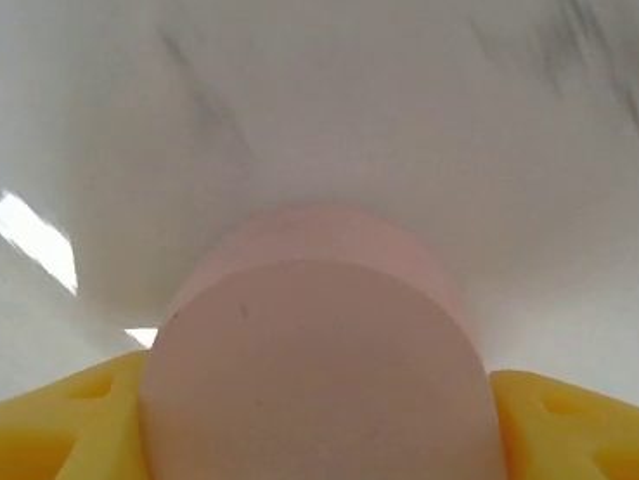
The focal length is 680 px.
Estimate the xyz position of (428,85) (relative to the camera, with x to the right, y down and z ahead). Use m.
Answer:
(0.014, -0.020, 0.087)

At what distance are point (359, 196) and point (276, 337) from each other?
0.095 feet

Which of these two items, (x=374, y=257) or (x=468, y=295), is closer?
(x=374, y=257)

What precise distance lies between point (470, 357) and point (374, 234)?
20 mm

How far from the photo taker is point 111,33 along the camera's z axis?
8.1 centimetres

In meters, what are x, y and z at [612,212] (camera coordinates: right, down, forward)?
(0.043, -0.004, 0.098)

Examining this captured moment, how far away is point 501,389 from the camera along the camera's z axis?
81 millimetres

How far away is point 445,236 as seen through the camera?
98 mm

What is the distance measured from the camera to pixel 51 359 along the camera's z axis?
10.4cm

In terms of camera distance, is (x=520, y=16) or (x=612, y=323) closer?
(x=520, y=16)

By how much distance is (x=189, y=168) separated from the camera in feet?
0.297

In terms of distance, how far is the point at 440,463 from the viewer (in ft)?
0.250

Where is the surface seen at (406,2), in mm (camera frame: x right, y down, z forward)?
(11, -30, 82)

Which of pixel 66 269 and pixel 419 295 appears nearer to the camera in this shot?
pixel 419 295

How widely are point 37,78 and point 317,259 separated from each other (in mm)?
43

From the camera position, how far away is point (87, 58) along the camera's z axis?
0.271 ft

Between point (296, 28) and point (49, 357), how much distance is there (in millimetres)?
62

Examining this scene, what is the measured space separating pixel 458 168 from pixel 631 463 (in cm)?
4.3

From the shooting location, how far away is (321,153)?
0.298 feet

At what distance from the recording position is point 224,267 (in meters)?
0.077
